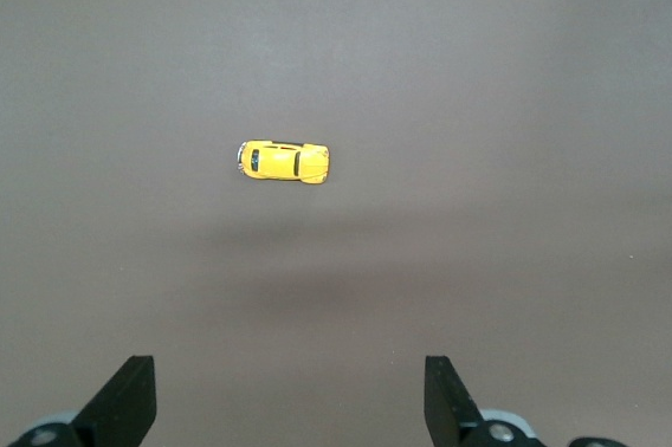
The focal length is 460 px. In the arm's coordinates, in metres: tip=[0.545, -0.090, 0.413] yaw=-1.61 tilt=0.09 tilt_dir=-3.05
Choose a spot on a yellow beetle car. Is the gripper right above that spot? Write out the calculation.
Yellow beetle car: pixel (263, 157)
Spot straight below the gripper: (308, 183)
Offset right in the image ≈ -0.052 m
Offset up in the image ≈ 0.034 m
Image right, in the arm's axes = (cos(yaw), sin(yaw)) = (cos(-1.61), sin(-1.61)) = (-0.039, -0.999)
Image up, in the arm's axes = (-sin(yaw), cos(yaw)) = (0.999, -0.039)
Move = offset right × image right + offset up × image up = -0.052 × (-0.039, -0.999) + 0.034 × (0.999, -0.039) = (0.036, 0.051) m
Goal = tip + move = (0.545, -0.090) + (0.036, 0.051) = (0.581, -0.039) m
Distance to move = √(0.036² + 0.051²) = 0.062 m
Lined up (within 0.02 m)? 0.062 ≥ 0.02, so no
